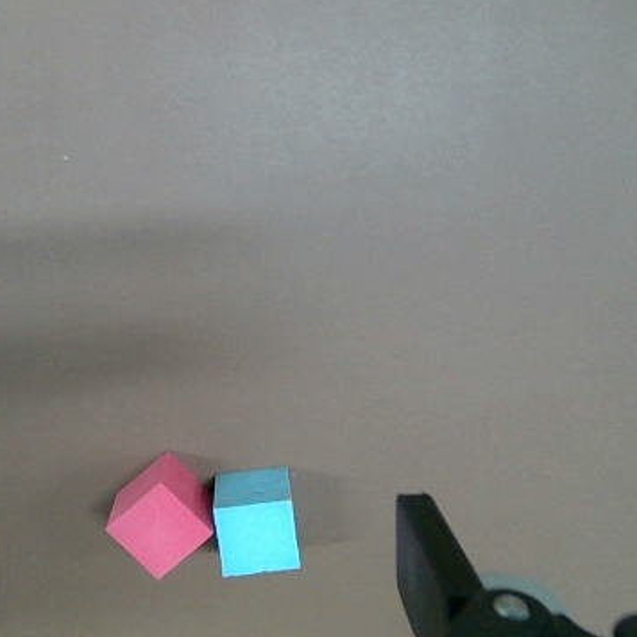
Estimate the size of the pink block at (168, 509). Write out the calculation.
Actual size ≈ 7.7 cm
Opposite edges: (128, 550), (198, 480)
Size in pixels = sqrt((198 - 128)^2 + (550 - 480)^2) = 99 px
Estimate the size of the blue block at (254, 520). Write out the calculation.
Actual size ≈ 7.7 cm
Opposite edges: (248, 472), (261, 571)
Size in pixels = sqrt((261 - 248)^2 + (571 - 472)^2) = 100 px
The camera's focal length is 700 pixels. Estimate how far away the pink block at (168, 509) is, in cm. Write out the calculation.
Depth = focal length * actual size / size in pixels = 700 * 7.7 / 99 = 54.4 cm
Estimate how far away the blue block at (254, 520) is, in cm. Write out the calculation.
Depth = focal length * actual size / size in pixels = 700 * 7.7 / 100 = 53.9 cm
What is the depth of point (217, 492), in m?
0.559
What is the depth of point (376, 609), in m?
0.607
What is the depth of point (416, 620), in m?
0.131
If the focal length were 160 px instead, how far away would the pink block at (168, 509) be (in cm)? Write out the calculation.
Depth = focal length * actual size / size in pixels = 160 * 7.7 / 99 = 12.4 cm
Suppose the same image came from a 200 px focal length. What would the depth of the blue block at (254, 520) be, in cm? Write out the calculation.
Depth = focal length * actual size / size in pixels = 200 * 7.7 / 100 = 15.4 cm
